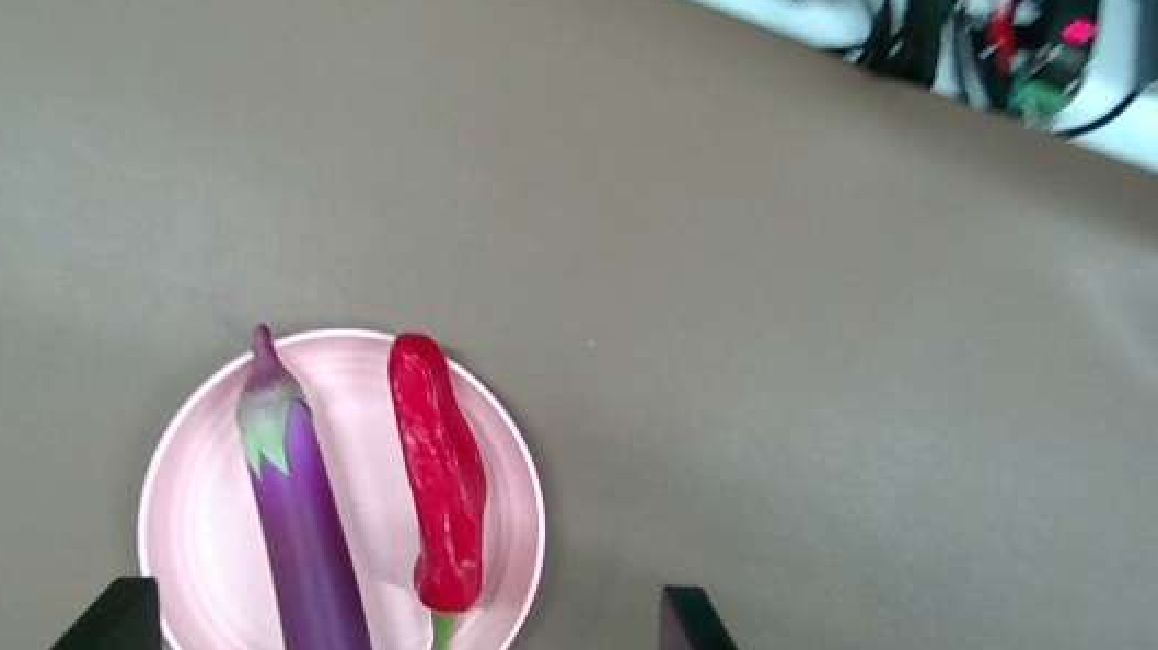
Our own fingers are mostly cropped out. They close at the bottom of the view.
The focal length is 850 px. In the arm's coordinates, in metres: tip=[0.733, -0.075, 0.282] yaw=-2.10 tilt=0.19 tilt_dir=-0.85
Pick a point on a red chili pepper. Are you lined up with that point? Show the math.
Red chili pepper: pixel (445, 469)
Where the gripper would land: (415, 492)
Gap right in the picture ≈ 0.015 m
Gap up in the picture ≈ 0.011 m
Picture right, in the arm's axes = (cos(yaw), sin(yaw)) = (cos(-2.10), sin(-2.10)) = (-0.505, -0.863)
Picture up, in the arm's axes = (-sin(yaw), cos(yaw)) = (0.863, -0.505)
Move = gap right * picture right + gap up * picture up = 0.015 * (-0.505, -0.863) + 0.011 * (0.863, -0.505) = (0.002, -0.018) m
Goal = tip + move = (0.733, -0.075) + (0.002, -0.018) = (0.735, -0.093) m
Distance to move = sqrt(0.002^2 + (-0.018)^2) = 0.018 m
Lined up (within 0.02 m)? 0.018 < 0.02, so yes
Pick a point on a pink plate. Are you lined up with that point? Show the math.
Pink plate: pixel (198, 524)
Where the gripper would land: (415, 492)
Gap right in the picture ≈ -0.110 m
Gap up in the picture ≈ -0.018 m
Picture right, in the arm's axes = (cos(yaw), sin(yaw)) = (cos(-2.10), sin(-2.10)) = (-0.505, -0.863)
Picture up, in the arm's axes = (-sin(yaw), cos(yaw)) = (0.863, -0.505)
Move = gap right * picture right + gap up * picture up = -0.110 * (-0.505, -0.863) + (-0.018) * (0.863, -0.505) = (0.040, 0.104) m
Goal = tip + move = (0.733, -0.075) + (0.040, 0.104) = (0.773, 0.029) m
Distance to move = sqrt(0.040^2 + 0.104^2) = 0.111 m
Lined up (within 0.02 m)? 0.111 >= 0.02, so no
